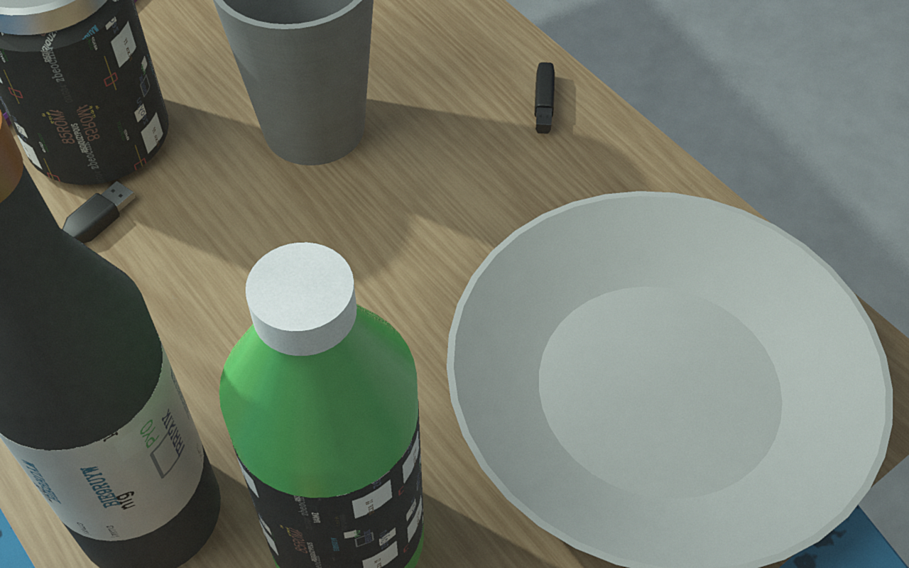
Compare the depth of the bottle near (324,418) and the plate near (670,383). Which is farther? the plate
Distance, the bottle near (324,418) to the plate near (670,383) in centimetres? approximately 21.3 cm
Give me the range from the camera to the plug near (98,213). (Unit: centimetres) approximately 53.7 cm
Along the viewing direction, how far away is point (814,131) in centimetres? approximately 177.4 cm
distance from camera to point (585,533) in centimetres? approximately 43.4 cm
camera to point (669,15) distance pls
(Unit: centimetres) approximately 192.7 cm
What depth does the camera see point (66,84) at in centimetres? approximately 49.8 cm
